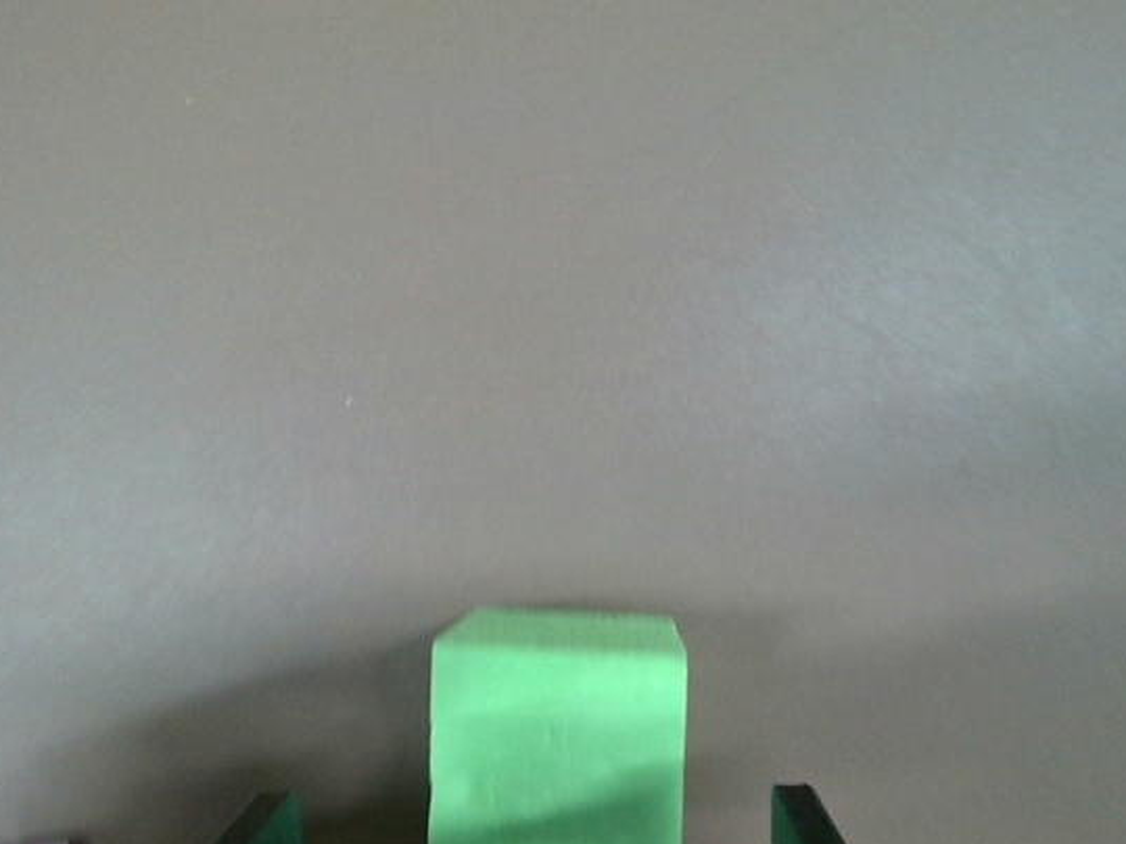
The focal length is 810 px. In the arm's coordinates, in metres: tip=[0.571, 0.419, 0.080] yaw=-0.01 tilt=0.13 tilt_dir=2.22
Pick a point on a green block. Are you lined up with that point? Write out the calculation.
Green block: pixel (556, 711)
Where the gripper would land: (555, 754)
Error right in the image ≈ 0.001 m
Error up in the image ≈ 0.010 m
Image right, in the arm's axes = (cos(yaw), sin(yaw)) = (cos(-0.01), sin(-0.01)) = (1.000, -0.010)
Image up, in the arm's axes = (-sin(yaw), cos(yaw)) = (0.010, 1.000)
Move = error right × image right + error up × image up = 0.001 × (1.000, -0.010) + 0.010 × (0.010, 1.000) = (0.001, 0.010) m
Goal = tip + move = (0.571, 0.419) + (0.001, 0.010) = (0.572, 0.429) m
Length of the move = √(0.001² + 0.010²) = 0.010 m
Lined up (within 0.02 m)? 0.010 < 0.02, so yes
